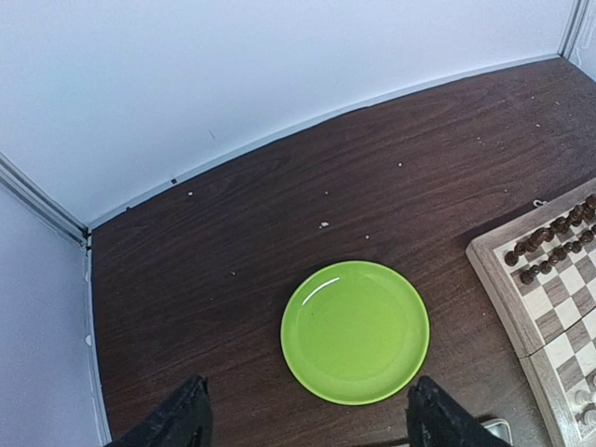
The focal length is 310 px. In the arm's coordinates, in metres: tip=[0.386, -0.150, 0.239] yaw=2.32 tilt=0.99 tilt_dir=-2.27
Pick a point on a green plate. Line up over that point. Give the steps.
Green plate: at (355, 331)
Going straight down, the gripper lands at: (346, 401)
Offset right in the picture ≈ 0.009 m
Offset up in the picture ≈ 0.073 m
Picture right, in the arm's axes = (cos(yaw), sin(yaw)) = (cos(2.32), sin(2.32)) = (-0.681, 0.732)
Picture up, in the arm's axes = (-sin(yaw), cos(yaw)) = (-0.732, -0.681)
Move = offset right * picture right + offset up * picture up = 0.009 * (-0.681, 0.732) + 0.073 * (-0.732, -0.681) = (-0.060, -0.043) m
Goal = tip + move = (0.386, -0.150) + (-0.060, -0.043) = (0.326, -0.193) m
Distance to move = sqrt((-0.060)^2 + (-0.043)^2) = 0.074 m
Lined up to begin with (within 0.02 m)? 0.074 >= 0.02, so no
